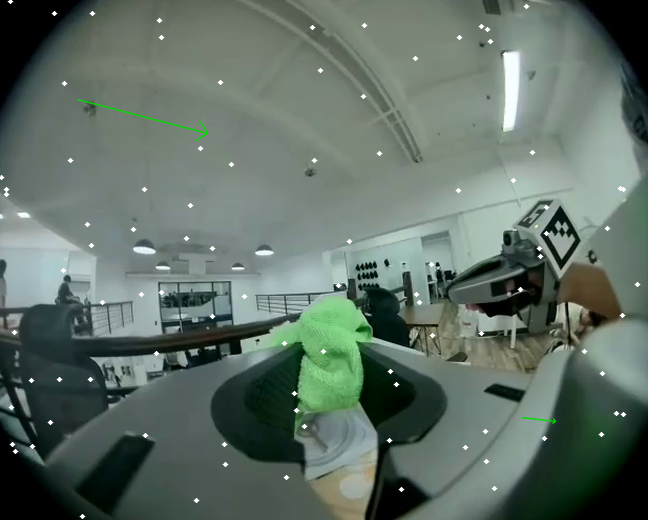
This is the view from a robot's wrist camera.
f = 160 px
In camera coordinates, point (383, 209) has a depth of 3.20 m.
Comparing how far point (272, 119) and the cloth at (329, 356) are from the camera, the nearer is the cloth at (329, 356).
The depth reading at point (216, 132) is 1.83 m.
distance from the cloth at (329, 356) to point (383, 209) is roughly 3.54 m
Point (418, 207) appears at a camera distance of 2.78 m.
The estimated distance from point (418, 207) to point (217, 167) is 4.02 m.
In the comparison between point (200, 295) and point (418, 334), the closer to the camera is point (418, 334).
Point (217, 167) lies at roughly 2.50 m from the camera.
